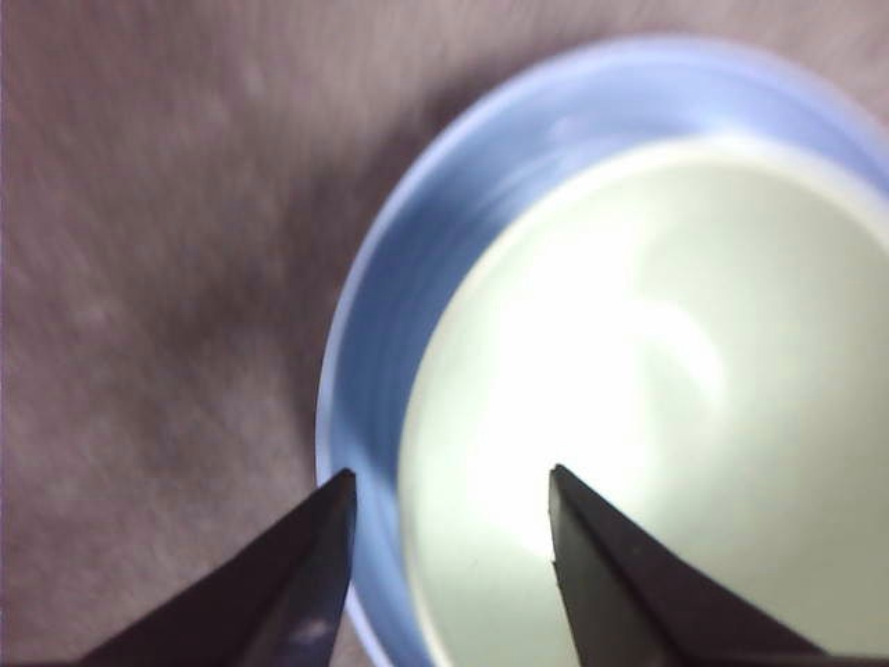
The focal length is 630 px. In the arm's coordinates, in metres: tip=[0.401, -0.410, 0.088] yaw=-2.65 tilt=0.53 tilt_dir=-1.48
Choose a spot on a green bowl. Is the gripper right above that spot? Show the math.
Green bowl: pixel (653, 405)
Where the gripper would land: (431, 472)
Offset right in the picture ≈ 0.072 m
Offset up in the picture ≈ 0.017 m
Picture right, in the arm's axes = (cos(yaw), sin(yaw)) = (cos(-2.65), sin(-2.65)) = (-0.882, -0.472)
Picture up, in the arm's axes = (-sin(yaw), cos(yaw)) = (0.472, -0.882)
Move = offset right × picture right + offset up × picture up = 0.072 × (-0.882, -0.472) + 0.017 × (0.472, -0.882) = (-0.055, -0.049) m
New position = tip + move = (0.401, -0.410) + (-0.055, -0.049) = (0.346, -0.459) m
Length of the move = √((-0.055)² + (-0.049)²) = 0.074 m
Lined up (within 0.02 m)? 0.074 ≥ 0.02, so no
